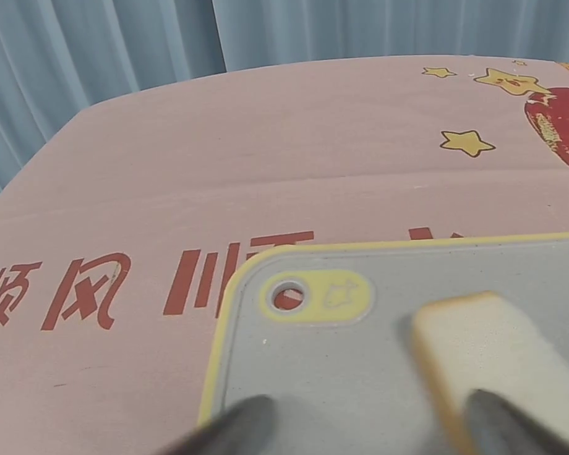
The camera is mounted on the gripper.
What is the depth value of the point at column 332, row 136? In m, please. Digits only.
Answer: 0.227
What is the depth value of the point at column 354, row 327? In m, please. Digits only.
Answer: 0.111
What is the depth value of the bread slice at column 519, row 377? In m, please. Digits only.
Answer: 0.080
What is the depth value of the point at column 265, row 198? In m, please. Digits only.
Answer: 0.185
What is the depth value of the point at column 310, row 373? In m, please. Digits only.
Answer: 0.103
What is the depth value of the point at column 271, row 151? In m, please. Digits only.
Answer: 0.226
